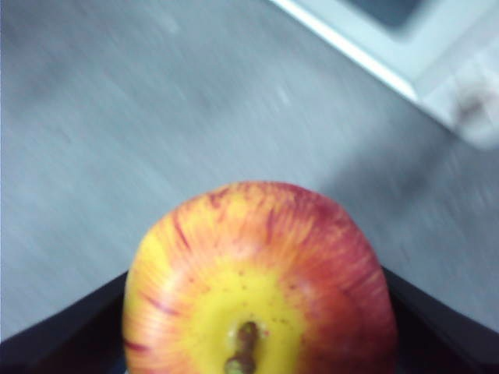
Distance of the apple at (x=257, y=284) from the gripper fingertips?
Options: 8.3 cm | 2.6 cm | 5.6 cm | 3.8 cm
5.6 cm

